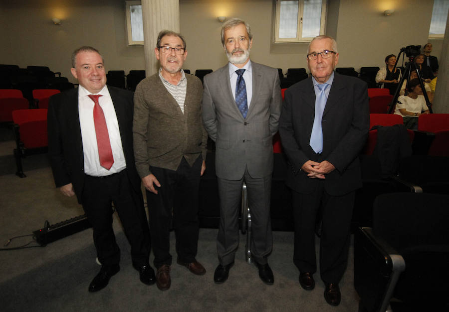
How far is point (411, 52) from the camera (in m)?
3.756
